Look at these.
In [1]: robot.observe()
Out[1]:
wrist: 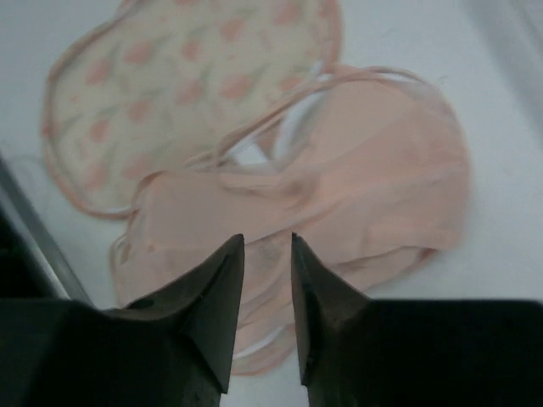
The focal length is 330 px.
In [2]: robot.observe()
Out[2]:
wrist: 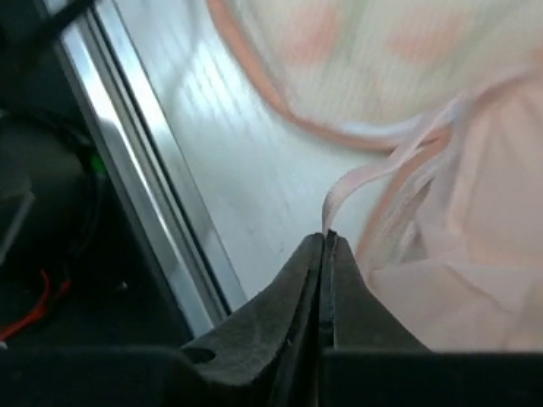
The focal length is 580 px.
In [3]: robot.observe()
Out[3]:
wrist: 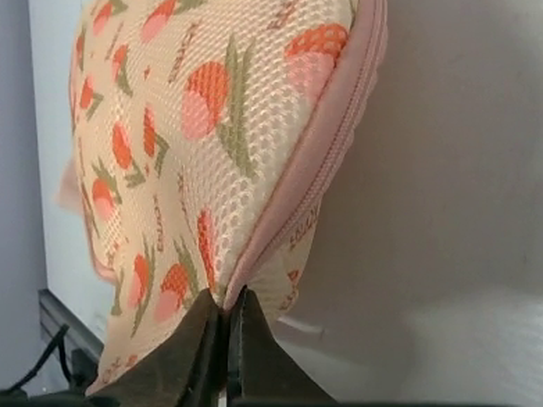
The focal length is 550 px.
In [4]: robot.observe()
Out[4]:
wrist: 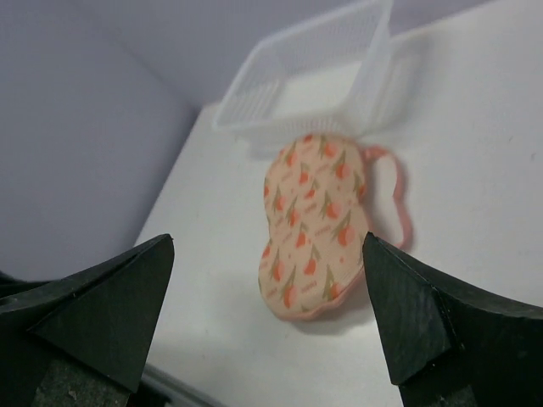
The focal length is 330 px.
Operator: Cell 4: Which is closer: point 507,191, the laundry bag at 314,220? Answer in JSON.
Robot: {"estimate": "point 507,191"}
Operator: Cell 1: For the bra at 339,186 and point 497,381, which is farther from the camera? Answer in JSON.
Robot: {"estimate": "bra at 339,186"}
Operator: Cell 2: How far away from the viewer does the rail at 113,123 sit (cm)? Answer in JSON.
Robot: {"estimate_cm": 23.9}
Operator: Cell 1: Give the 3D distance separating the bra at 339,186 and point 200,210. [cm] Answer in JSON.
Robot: {"estimate_cm": 12.3}
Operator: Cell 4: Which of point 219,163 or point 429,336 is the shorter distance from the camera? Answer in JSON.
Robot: {"estimate": "point 429,336"}
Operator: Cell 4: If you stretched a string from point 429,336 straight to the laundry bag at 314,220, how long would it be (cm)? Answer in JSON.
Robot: {"estimate_cm": 37.7}
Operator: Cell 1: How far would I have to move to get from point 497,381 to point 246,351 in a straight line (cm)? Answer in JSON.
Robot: {"estimate_cm": 28.3}
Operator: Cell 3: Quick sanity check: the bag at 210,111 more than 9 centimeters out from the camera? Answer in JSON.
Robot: {"estimate": true}
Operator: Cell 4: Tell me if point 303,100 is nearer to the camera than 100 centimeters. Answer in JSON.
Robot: {"estimate": true}
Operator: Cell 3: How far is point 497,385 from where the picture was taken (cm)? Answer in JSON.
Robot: {"estimate_cm": 16.5}
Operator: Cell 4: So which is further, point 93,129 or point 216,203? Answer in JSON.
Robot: {"estimate": "point 93,129"}
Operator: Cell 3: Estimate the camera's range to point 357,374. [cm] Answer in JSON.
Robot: {"estimate_cm": 21.6}
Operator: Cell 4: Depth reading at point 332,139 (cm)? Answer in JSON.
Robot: {"estimate_cm": 53.1}
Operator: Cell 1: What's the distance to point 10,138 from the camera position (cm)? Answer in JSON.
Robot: {"estimate_cm": 32.8}
